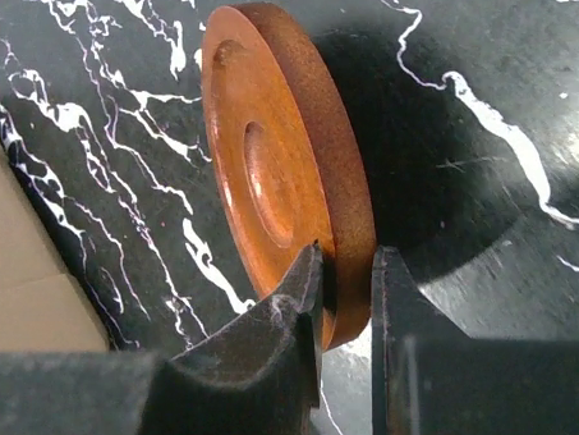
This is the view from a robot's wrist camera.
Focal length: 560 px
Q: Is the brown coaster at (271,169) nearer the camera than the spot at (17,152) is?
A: yes
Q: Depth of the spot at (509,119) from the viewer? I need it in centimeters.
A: Roughly 15.1cm.
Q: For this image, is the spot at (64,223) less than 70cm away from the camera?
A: yes
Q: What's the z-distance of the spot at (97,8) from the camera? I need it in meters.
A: Around 0.280m.
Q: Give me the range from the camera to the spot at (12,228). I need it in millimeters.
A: It's 335mm away.
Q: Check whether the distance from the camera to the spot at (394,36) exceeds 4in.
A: yes
